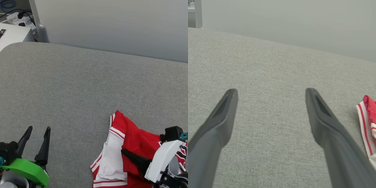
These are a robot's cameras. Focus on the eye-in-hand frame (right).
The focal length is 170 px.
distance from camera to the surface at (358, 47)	709 millimeters.
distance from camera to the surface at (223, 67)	311 millimeters.
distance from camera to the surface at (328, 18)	645 millimeters.
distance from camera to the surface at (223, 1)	632 millimeters.
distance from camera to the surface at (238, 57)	348 millimeters.
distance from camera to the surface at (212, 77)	283 millimeters.
